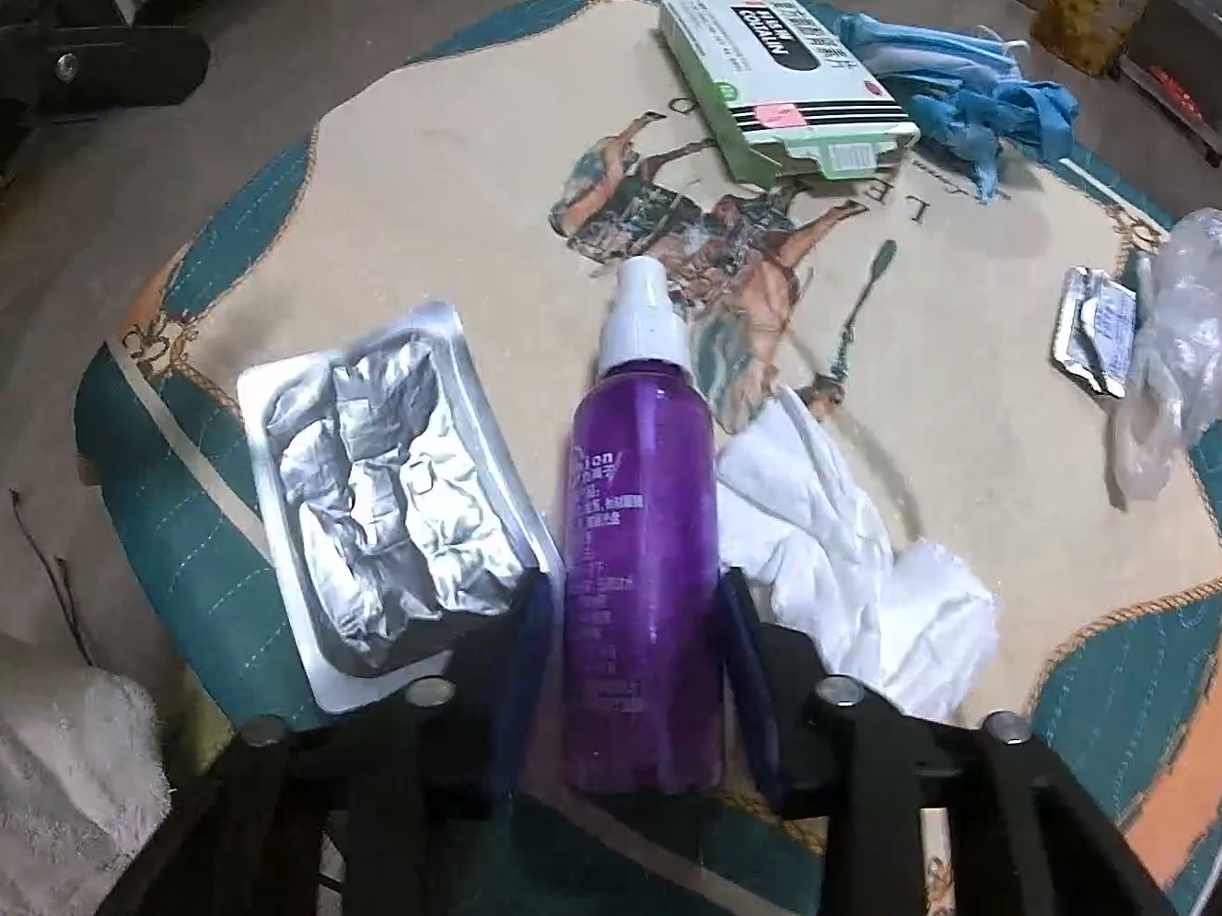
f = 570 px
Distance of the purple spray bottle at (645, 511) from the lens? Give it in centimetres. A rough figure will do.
11
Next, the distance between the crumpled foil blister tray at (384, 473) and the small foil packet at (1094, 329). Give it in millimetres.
230
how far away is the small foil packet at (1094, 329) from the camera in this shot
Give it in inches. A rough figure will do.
6
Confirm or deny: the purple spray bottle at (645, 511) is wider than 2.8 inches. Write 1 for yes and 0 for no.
0
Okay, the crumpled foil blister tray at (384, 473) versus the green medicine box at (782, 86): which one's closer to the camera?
crumpled foil blister tray
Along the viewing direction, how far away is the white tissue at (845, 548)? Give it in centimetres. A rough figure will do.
13
